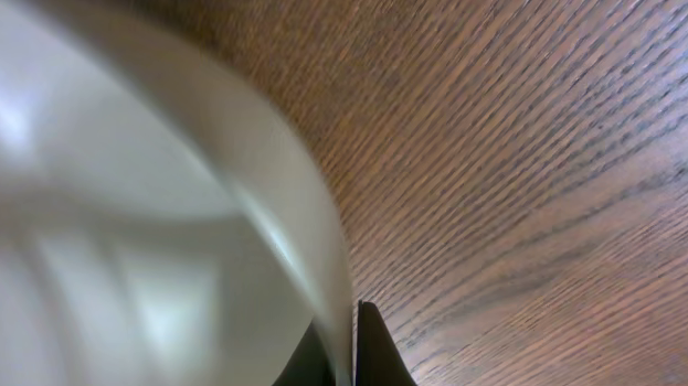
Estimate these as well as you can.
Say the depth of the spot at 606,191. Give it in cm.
10.2cm
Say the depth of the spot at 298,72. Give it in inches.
4.2in
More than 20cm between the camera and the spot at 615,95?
no
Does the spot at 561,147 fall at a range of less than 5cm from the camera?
no
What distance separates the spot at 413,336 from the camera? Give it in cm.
14.0cm
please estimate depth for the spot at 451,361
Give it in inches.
5.6in
